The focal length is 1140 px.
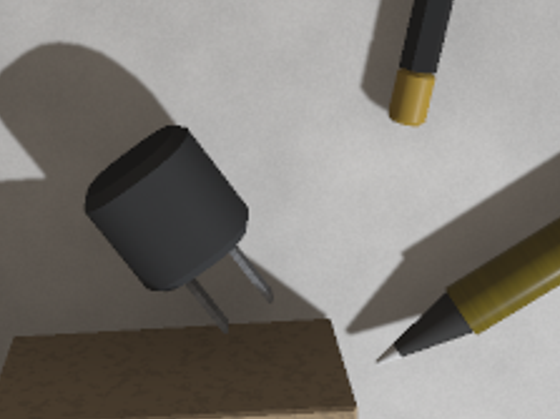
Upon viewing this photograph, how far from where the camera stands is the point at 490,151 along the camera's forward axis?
27.3 centimetres

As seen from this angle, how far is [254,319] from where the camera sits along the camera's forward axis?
11.08 inches

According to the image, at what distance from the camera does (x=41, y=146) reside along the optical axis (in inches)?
10.39

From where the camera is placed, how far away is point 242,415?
0.24 metres

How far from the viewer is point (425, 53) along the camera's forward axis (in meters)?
0.26

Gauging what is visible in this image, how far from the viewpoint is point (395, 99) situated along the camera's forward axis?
0.855ft
